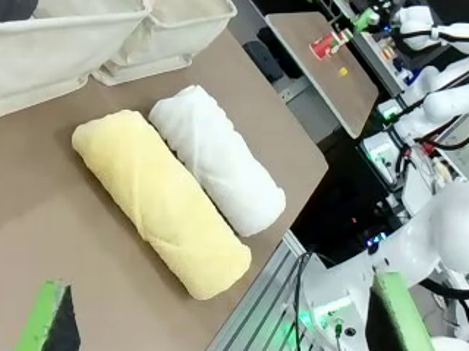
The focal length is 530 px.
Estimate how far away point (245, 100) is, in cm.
100.5
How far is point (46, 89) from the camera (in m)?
0.55
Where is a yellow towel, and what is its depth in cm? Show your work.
Pixel: (154, 190)
Edges: (99, 118), (228, 285)
Span in the image = √((228 - 99)² + (285 - 118)²) = 211 px
True span ≈ 21.3 cm
Depth = focal length × true span / span in the image = 530 × 21.3 / 211 = 53.5 cm
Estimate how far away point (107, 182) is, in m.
0.53
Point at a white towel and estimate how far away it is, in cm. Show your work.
Pixel: (191, 120)
Edges: (172, 98), (270, 224)
Span in the image = √((270 - 172)² + (224 - 98)²) = 160 px
True span ≈ 20.3 cm
Depth = focal length × true span / span in the image = 530 × 20.3 / 160 = 67.2 cm
